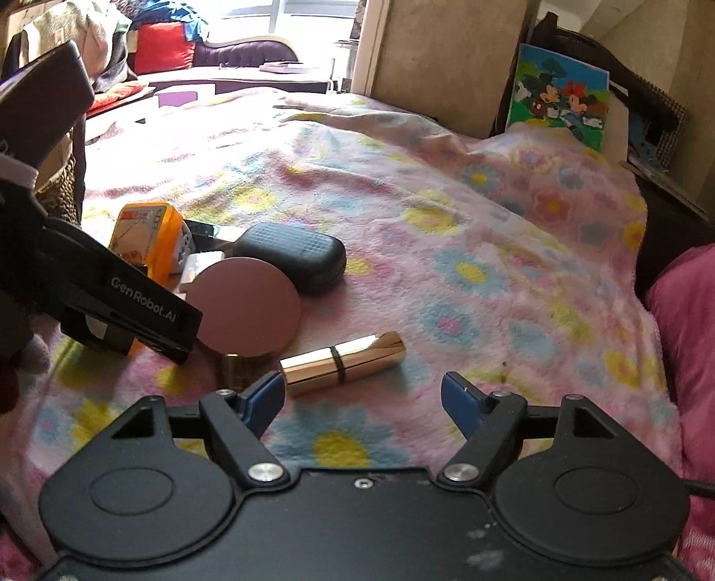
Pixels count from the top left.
Give the pixel coordinates of the floral blanket.
column 447, row 250
Find the depth of the gold lipstick @ column 342, row 363.
17.4 cm.
